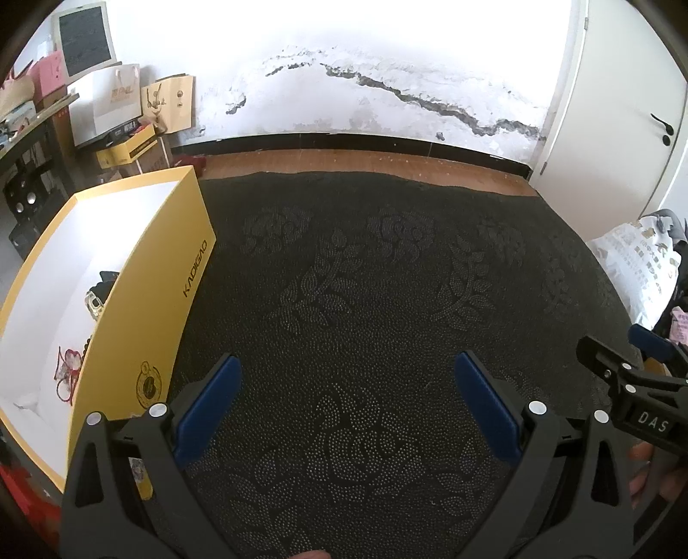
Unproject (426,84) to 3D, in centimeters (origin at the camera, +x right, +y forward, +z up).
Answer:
(46.0, 114.7, 109.6)

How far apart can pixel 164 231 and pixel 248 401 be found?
6.41 inches

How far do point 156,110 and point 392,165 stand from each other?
143.7cm

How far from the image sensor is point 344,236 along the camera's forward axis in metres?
0.325

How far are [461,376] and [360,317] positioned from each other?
0.157m

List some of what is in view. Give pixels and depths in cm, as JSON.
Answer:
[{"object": "dark patterned cloth", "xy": [366, 280], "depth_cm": 28.4}, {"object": "yellow box", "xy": [146, 293], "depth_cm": 16.5}]

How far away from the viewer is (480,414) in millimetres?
82

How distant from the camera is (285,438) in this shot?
7.04 inches

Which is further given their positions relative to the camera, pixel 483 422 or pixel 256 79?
pixel 256 79

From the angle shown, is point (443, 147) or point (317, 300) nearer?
point (317, 300)

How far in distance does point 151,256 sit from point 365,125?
1.506 meters

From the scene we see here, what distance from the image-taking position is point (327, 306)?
260 mm

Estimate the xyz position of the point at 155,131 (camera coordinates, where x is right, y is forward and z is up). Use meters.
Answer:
(-1.004, 0.963, 0.777)

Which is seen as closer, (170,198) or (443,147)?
(170,198)

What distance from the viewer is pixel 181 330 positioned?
0.222 m

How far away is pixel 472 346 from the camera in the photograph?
0.238 metres

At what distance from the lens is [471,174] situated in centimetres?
142.4

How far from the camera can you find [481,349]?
0.776ft
